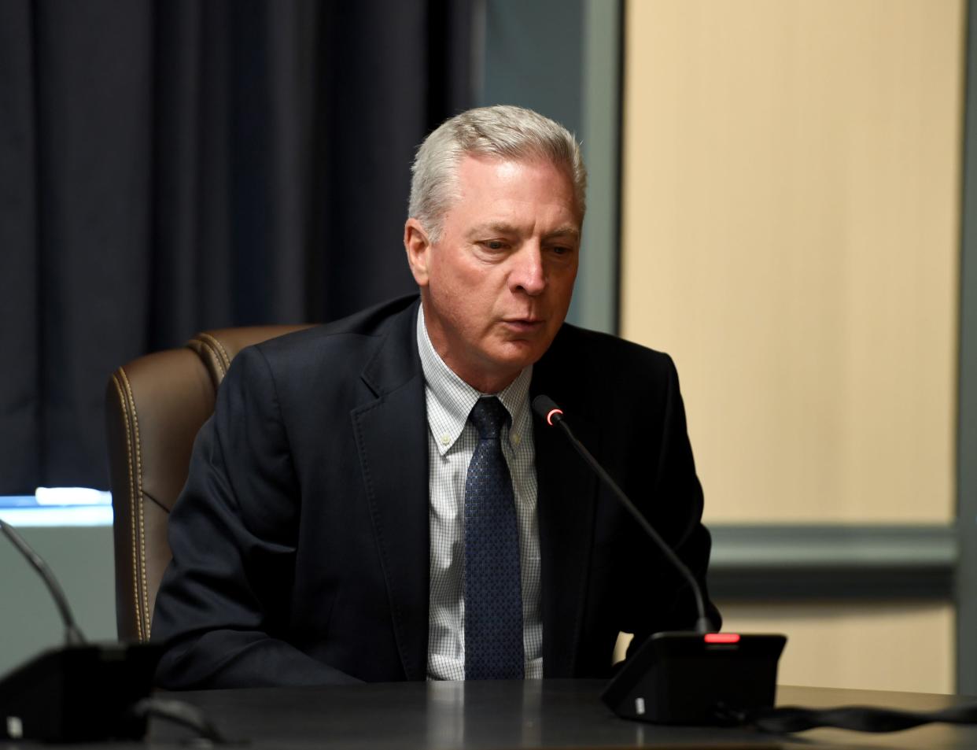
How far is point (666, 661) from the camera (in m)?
5.85
